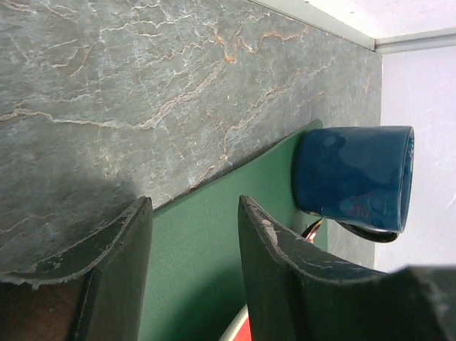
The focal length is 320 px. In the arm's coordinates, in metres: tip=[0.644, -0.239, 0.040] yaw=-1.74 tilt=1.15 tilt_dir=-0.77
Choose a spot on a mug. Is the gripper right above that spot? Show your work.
Mug: at (353, 163)
Going straight down, the gripper lands at: (160, 198)
Gap right in the image ≈ 0.164 m
Gap up in the image ≈ 0.014 m
Image right, in the arm's axes = (cos(yaw), sin(yaw)) = (cos(-1.74), sin(-1.74)) = (-0.168, -0.986)
Image up, in the arm's axes = (-sin(yaw), cos(yaw)) = (0.986, -0.168)
Move = gap right · image right + gap up · image up = 0.164 · (-0.168, -0.986) + 0.014 · (0.986, -0.168) = (-0.014, -0.164) m
Goal = tip + move = (0.644, -0.239) + (-0.014, -0.164) = (0.630, -0.403) m
Distance to move = √((-0.014)² + (-0.164)²) = 0.165 m
Lined up (within 0.02 m)? 0.165 ≥ 0.02, so no
